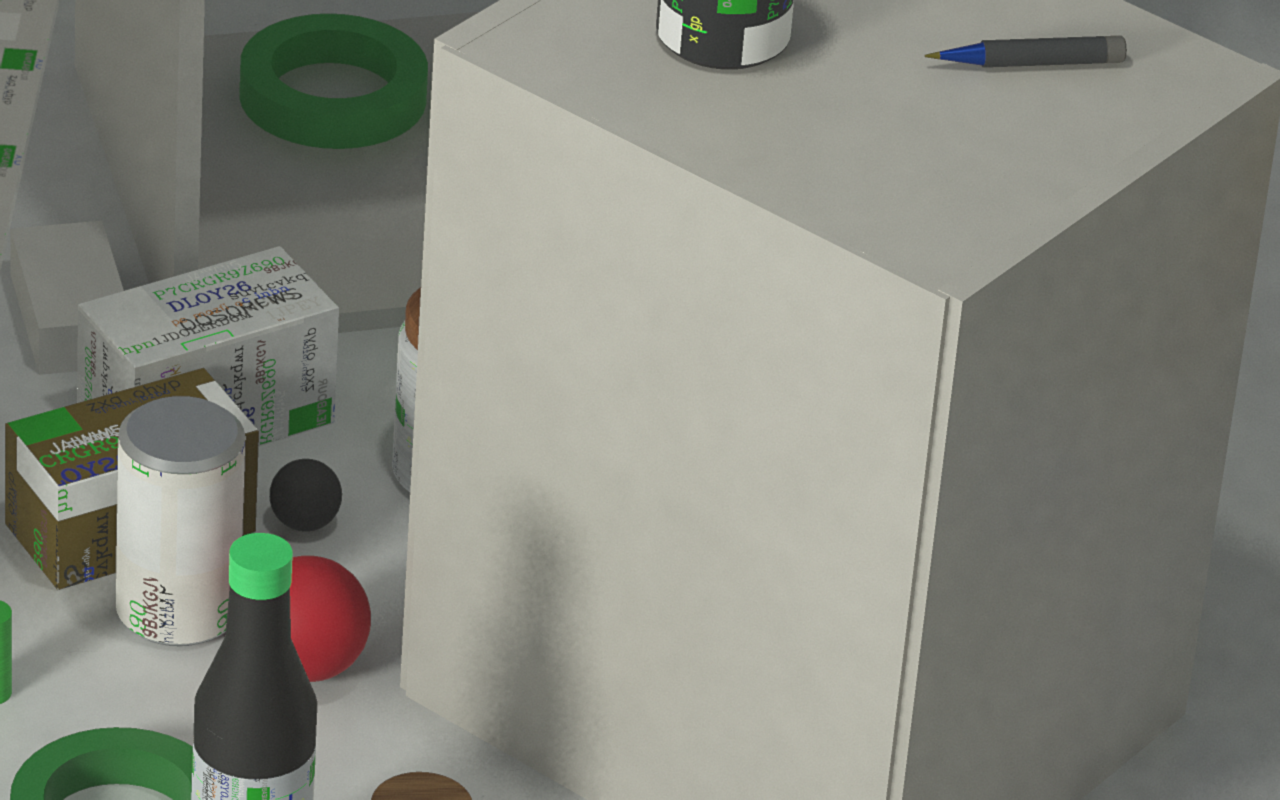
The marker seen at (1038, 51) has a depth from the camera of 2.8m.
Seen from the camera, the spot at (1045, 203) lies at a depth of 2.7m.
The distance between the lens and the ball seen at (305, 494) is 3.1m.
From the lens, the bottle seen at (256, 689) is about 2.7m away.
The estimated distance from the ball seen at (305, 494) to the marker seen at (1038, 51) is 0.5m.
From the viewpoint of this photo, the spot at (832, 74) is 2.8m away.
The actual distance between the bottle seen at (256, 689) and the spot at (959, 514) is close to 0.3m.
